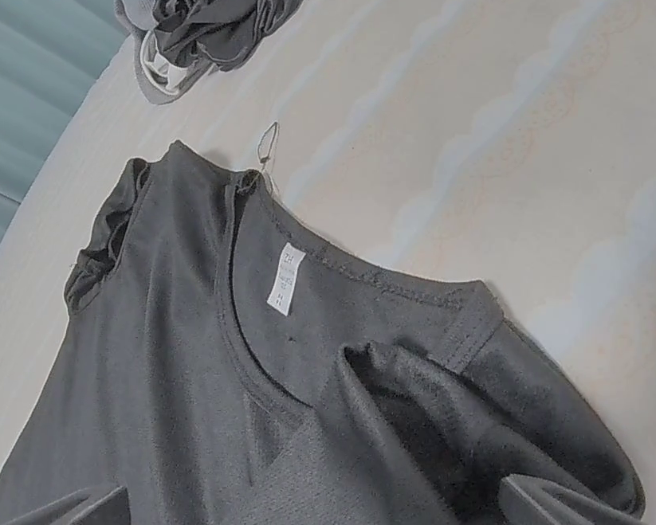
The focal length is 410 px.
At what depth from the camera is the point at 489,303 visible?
0.429 ft

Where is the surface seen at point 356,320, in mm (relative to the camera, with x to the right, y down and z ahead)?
(12, 23, 166)

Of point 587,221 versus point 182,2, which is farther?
point 182,2

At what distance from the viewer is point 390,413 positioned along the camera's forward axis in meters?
0.138

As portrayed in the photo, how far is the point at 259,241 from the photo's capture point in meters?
0.232

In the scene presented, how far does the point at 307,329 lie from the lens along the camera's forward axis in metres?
0.181

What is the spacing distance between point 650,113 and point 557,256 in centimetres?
6.6

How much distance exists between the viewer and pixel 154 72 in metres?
0.431

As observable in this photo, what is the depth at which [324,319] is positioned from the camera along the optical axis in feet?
0.582

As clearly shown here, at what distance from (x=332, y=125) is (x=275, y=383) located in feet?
0.484

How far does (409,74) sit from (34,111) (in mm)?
1640

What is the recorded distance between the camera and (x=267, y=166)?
260 millimetres

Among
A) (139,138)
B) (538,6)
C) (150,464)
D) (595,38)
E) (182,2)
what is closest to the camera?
(595,38)

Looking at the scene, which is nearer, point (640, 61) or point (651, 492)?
point (651, 492)

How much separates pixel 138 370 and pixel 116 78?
844 millimetres

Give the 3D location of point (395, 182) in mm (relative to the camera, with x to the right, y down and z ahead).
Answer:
(31, -36, 187)

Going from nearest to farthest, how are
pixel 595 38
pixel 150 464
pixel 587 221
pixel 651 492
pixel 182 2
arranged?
pixel 651 492 → pixel 587 221 → pixel 595 38 → pixel 150 464 → pixel 182 2

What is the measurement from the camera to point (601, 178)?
0.128 m

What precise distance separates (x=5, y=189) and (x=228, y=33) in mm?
1585

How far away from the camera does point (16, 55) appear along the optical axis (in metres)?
1.150

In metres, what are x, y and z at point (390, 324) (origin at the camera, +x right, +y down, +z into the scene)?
(0.024, 0.023, 0.155)

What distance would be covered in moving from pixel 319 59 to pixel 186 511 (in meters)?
0.293
